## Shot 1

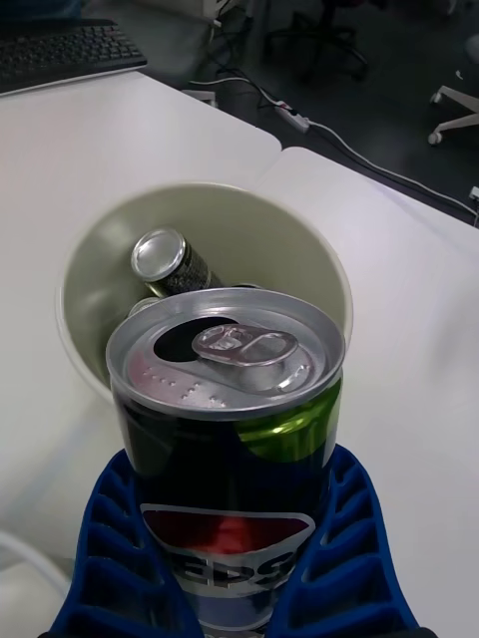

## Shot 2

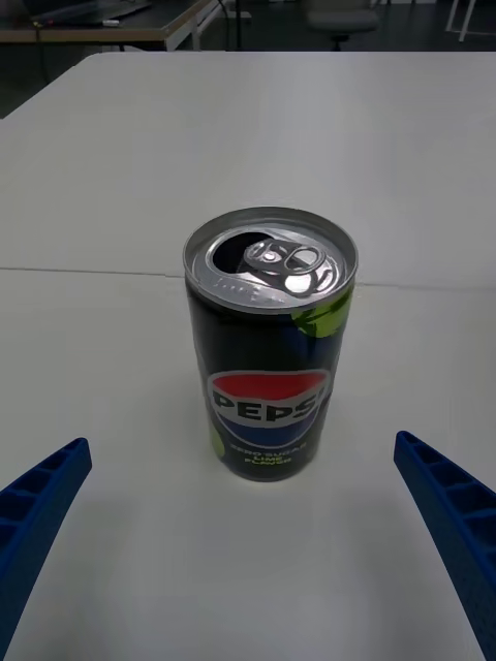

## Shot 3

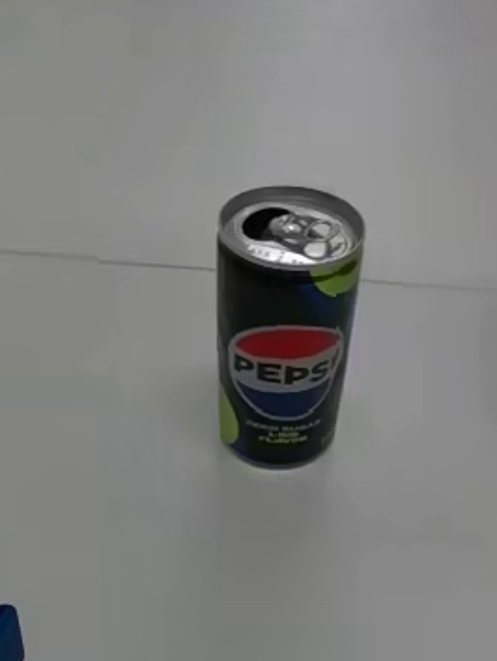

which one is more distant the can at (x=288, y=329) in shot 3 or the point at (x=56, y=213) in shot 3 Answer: the point at (x=56, y=213) in shot 3
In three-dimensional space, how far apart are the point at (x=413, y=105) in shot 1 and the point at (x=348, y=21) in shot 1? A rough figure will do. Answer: about 99 cm
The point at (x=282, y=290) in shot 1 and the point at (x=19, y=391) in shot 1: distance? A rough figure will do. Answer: about 32 cm
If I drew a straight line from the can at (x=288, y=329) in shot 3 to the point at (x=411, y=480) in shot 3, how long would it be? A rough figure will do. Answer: about 10 cm
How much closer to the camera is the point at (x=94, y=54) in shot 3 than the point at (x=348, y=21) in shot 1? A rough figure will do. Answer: 220 cm
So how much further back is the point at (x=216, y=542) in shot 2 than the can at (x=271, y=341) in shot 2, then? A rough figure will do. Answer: about 5 cm
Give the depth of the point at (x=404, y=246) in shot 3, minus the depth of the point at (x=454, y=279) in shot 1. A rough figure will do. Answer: -18 cm
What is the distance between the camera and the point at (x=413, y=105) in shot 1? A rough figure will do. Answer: about 241 cm
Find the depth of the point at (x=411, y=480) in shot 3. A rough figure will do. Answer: about 30 cm
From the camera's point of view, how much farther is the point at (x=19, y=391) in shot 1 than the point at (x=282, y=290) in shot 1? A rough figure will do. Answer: about 7 cm
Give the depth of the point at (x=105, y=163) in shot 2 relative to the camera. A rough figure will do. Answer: about 40 cm
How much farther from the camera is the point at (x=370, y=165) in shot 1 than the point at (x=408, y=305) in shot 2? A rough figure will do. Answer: 183 cm
